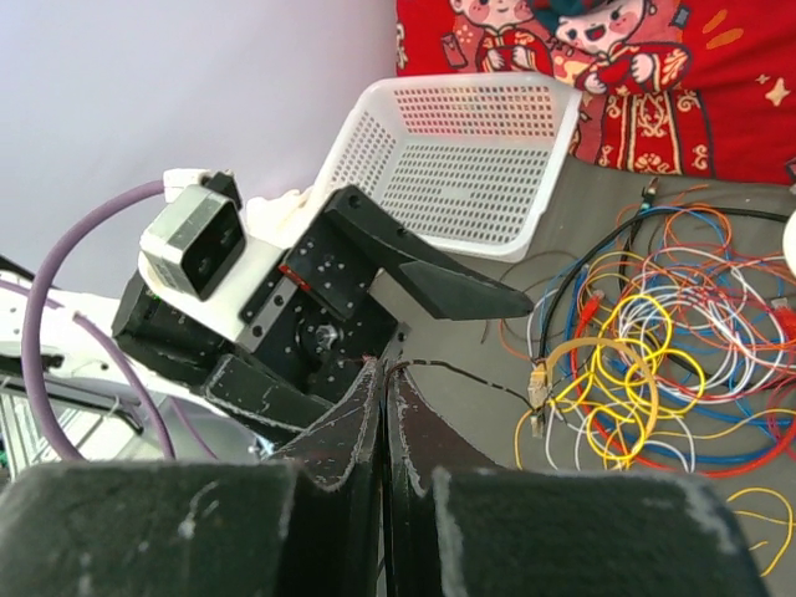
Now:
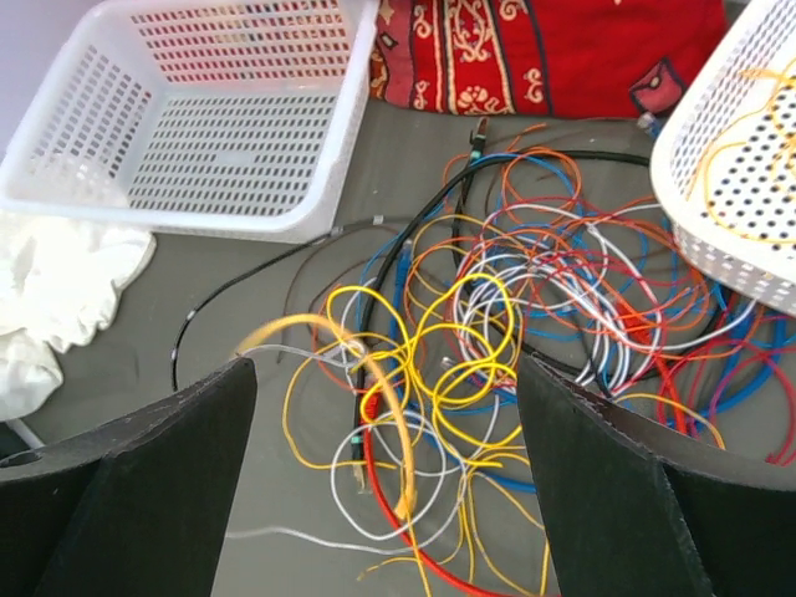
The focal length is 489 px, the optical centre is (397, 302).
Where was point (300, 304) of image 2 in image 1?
hidden
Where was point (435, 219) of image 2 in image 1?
[607, 254]
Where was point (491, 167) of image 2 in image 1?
[657, 216]
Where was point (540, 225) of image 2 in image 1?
[692, 265]
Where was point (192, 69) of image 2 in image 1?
[428, 125]
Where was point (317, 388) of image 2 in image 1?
[507, 364]
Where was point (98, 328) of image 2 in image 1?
hidden
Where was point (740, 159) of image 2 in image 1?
out of view
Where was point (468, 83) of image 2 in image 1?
[645, 151]
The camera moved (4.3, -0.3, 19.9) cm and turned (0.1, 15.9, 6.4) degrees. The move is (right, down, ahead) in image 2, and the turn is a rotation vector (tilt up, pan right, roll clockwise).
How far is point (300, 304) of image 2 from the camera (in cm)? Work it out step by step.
In image 1: hidden, so can't triangulate
Depth by eye ≈ 45.4 cm
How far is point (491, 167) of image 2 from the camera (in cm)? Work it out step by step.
In image 1: (657, 216)
Lens distortion: small
With the camera's turn undone = (657, 216) rotated by (-0.1, -15.9, -6.4) degrees = (492, 206)
Disparity in y = 206 − 167 = 39 px
Pixels from centre = 206 − 302 = -96 px
Depth = (focal length × move down − pixels from centre × move ahead) ÷ disparity = (489 × (-0.3) − (-96) × 19.9) ÷ 39 = (-146.7 − (-1910.4)) ÷ 39 = 1763.7 ÷ 39 = 45.2 cm
